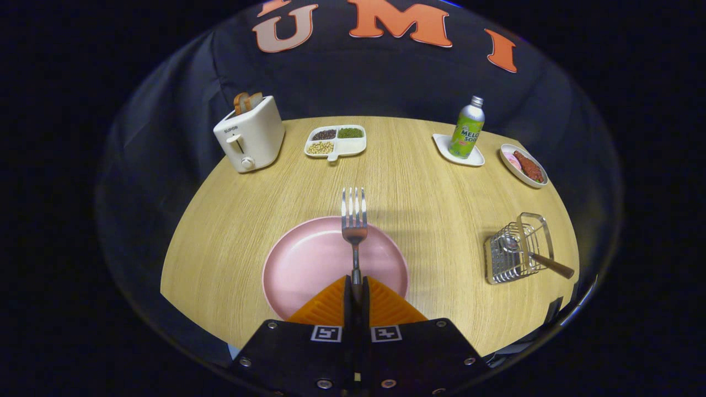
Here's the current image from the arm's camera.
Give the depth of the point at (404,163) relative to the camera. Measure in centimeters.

The camera is 41.0cm from the point at (404,163).

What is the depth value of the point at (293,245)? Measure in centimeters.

About 26.9cm.

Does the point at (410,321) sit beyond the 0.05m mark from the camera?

yes

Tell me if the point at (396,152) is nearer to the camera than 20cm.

no

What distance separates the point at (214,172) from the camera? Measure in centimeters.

The camera is 42.9cm from the point at (214,172).

